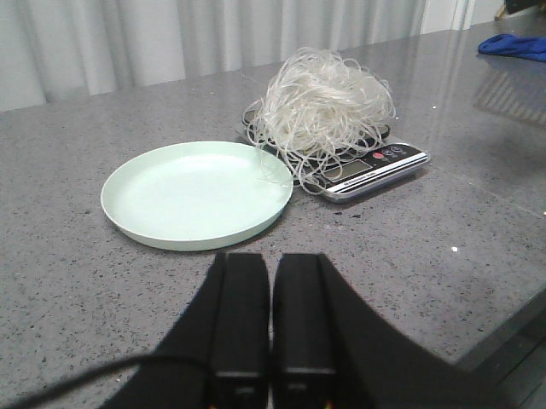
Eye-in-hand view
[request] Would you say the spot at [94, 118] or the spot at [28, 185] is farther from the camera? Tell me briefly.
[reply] That's the spot at [94, 118].
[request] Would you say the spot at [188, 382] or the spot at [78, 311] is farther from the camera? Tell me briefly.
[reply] That's the spot at [78, 311].
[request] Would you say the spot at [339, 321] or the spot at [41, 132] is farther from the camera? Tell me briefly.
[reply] That's the spot at [41, 132].
